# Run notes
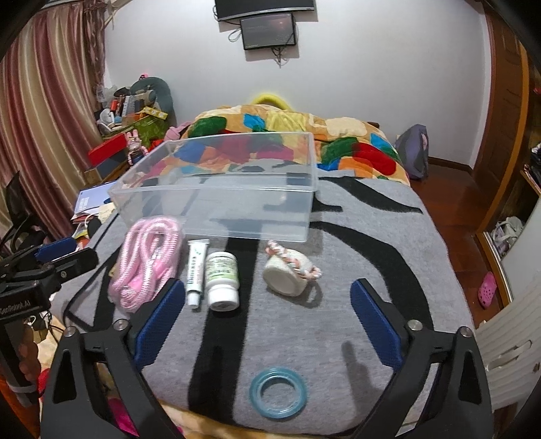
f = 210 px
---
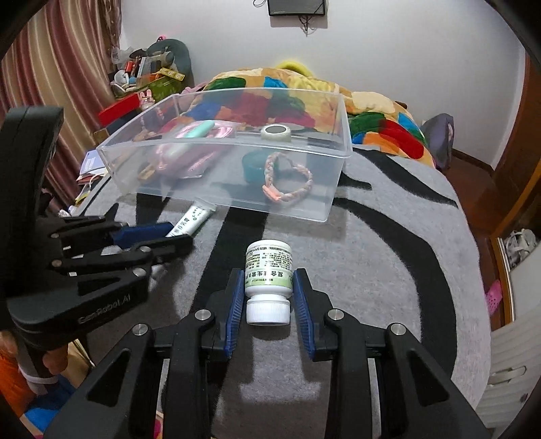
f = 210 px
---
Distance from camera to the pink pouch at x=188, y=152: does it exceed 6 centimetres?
yes
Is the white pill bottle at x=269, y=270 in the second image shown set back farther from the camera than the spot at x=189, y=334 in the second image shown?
yes
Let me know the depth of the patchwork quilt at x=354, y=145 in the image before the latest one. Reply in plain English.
Somewhere near 64.6 centimetres.
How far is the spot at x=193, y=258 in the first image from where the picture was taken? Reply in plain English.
20.6 centimetres from the camera.
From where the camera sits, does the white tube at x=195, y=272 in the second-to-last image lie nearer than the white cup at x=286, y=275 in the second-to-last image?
no
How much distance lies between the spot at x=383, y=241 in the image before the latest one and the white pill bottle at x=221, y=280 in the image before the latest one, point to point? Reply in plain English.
Close to 17.8 centimetres.
